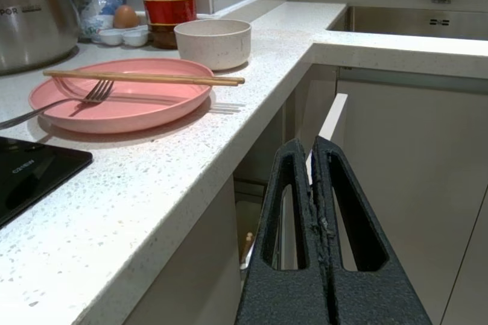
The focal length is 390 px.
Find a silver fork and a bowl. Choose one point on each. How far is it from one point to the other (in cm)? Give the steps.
Silver fork: at (99, 93), depth ≈ 47.6 cm
Bowl: at (212, 39), depth ≈ 54.6 cm
Offset across the image ≈ 15.6 cm
Depth offset = 54.6 - 47.6 = 7.0 cm
Distance = √(offset across the image² + depth offset²) = √(15.6² + 7.0²) = 17.1 cm
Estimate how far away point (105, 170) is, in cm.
34.3
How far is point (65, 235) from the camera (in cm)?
27.2
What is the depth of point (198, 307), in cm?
44.1
